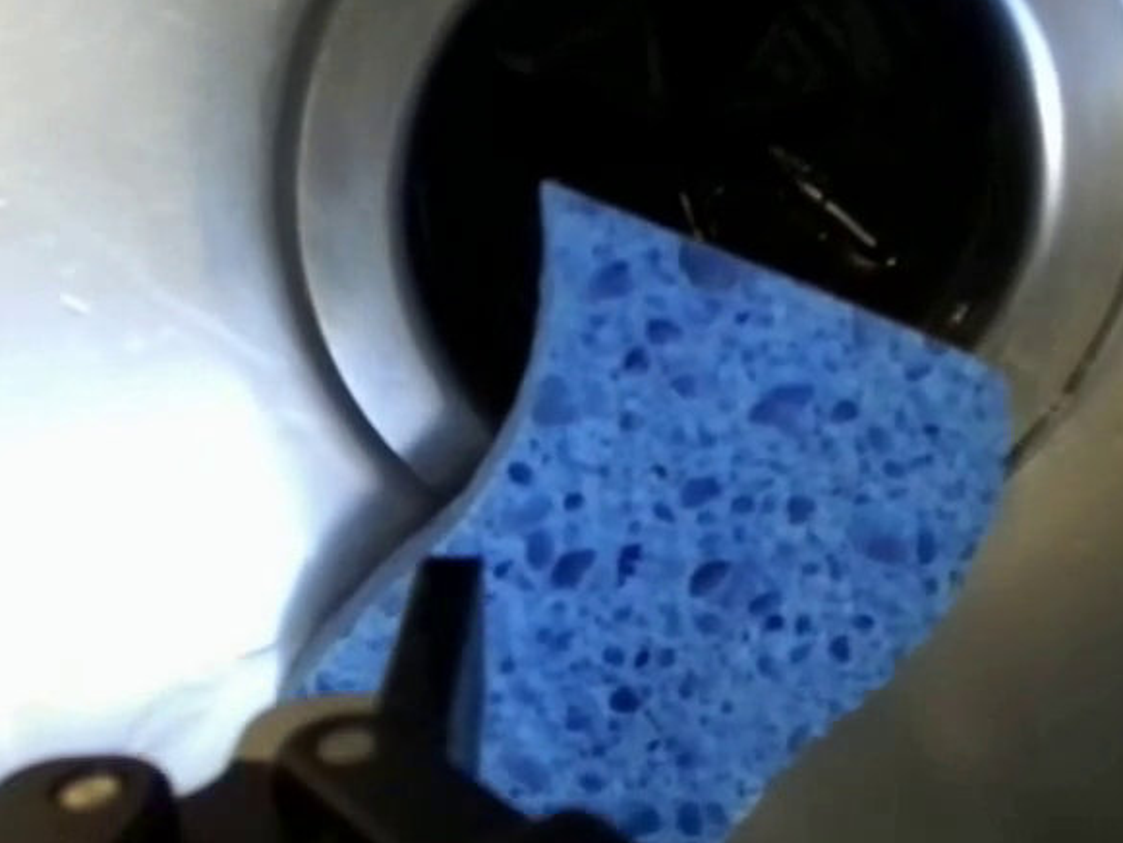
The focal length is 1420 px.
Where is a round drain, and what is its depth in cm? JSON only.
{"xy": [727, 58], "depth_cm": 21.1}
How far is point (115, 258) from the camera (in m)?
0.18
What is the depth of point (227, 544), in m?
0.20
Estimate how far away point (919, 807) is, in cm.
23.5
